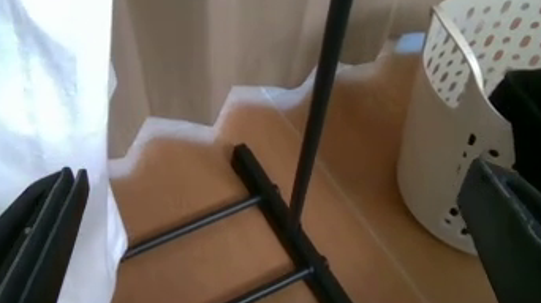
> Depth reading at the spot at pixel (263, 251)? Answer in inches. A rough figure will do. Answer in JSON.
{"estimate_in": 36}
> Tell me whether the spot at pixel (193, 128) is closer to the camera than the spot at pixel (446, 108). Answer in JSON.
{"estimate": false}
> camera to the spot at pixel (236, 62) distance pls
Answer in inches. A rough figure will do. Answer in JSON.
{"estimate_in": 41}
> Straight-line distance, the spot at pixel (193, 128) to the spot at pixel (263, 251)? Answer in inches. A rough figure will do. Answer in JSON.
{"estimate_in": 13}
